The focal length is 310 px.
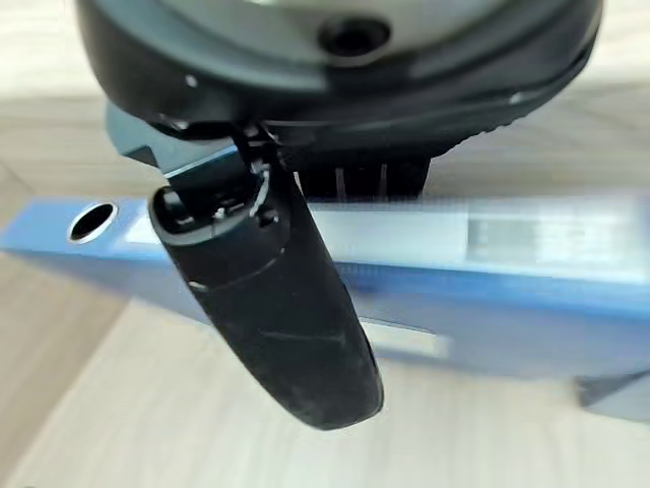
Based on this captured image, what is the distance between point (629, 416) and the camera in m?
0.24

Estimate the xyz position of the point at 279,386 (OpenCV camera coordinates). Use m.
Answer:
(-0.012, 0.035, 0.082)

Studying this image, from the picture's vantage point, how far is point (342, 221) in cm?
10.3

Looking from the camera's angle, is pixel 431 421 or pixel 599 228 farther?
pixel 431 421

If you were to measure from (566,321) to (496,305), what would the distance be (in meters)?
0.02

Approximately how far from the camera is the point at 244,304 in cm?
6.4

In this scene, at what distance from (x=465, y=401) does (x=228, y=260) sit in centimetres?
28.4

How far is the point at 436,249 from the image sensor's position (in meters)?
0.09

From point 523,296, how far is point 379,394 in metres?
0.05

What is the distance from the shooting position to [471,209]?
95 mm

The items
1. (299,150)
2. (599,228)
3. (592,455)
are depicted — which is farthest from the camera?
(592,455)

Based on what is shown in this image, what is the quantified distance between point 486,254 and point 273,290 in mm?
63

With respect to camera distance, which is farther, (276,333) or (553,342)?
(553,342)

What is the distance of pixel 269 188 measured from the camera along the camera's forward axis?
0.06m

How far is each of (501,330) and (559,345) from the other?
0.090 feet

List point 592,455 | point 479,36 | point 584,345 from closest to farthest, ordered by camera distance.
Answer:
point 479,36 → point 584,345 → point 592,455

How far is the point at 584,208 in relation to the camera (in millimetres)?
88

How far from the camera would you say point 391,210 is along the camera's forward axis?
3.95 inches

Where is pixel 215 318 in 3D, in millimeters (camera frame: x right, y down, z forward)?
(-23, 14, 66)

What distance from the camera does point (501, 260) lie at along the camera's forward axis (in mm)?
87

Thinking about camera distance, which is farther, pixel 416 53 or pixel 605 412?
pixel 605 412

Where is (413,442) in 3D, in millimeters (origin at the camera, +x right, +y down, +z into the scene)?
(75, 158, 257)
